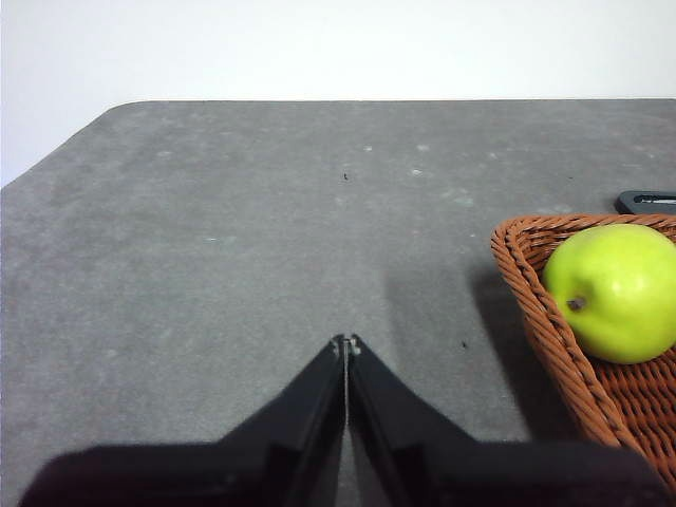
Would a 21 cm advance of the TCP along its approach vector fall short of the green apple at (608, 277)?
nope
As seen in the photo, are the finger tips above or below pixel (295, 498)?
above
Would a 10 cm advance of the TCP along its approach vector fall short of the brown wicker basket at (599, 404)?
nope
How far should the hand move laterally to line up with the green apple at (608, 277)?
126 mm to the right
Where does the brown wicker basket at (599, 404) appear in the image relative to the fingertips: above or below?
below
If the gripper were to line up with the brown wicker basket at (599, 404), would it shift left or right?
right
